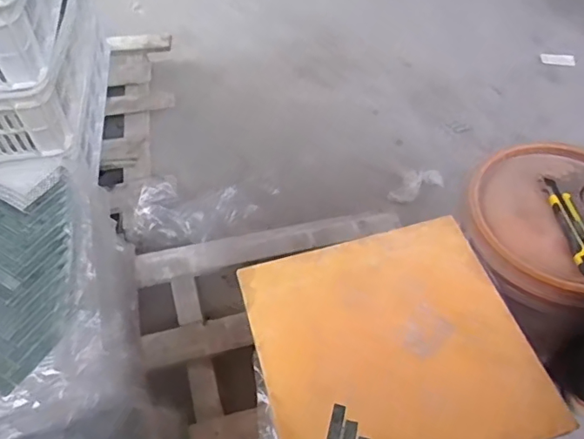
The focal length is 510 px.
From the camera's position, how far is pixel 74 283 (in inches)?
25.20

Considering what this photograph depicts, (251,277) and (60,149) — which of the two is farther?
(60,149)

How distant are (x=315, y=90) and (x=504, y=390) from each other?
1073mm

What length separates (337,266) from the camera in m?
0.70

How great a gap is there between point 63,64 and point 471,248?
0.79 m

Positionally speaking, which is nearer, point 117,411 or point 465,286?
point 465,286

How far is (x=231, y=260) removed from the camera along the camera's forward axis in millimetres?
997

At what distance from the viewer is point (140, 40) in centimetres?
142.5

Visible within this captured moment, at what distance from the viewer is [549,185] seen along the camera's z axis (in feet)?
2.50

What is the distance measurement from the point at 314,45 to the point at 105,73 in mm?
620

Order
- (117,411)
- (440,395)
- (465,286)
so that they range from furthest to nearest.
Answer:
(117,411) > (465,286) > (440,395)

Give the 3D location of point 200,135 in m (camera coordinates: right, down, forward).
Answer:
(-0.224, -0.207, 1.272)

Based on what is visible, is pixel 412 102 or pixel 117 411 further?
pixel 412 102

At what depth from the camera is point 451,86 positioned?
4.935 feet

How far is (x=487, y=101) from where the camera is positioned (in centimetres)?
148.0

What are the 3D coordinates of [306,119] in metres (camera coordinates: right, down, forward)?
(0.042, -0.275, 1.409)

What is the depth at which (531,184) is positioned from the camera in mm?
774

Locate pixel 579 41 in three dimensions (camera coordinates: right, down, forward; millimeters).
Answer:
(984, -610, 1694)

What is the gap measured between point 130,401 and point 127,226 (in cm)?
42.3

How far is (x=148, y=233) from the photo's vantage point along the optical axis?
111.8 centimetres

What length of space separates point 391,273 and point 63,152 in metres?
0.64

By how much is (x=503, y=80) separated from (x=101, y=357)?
1.49 m

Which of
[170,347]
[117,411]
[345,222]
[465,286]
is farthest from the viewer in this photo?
[345,222]
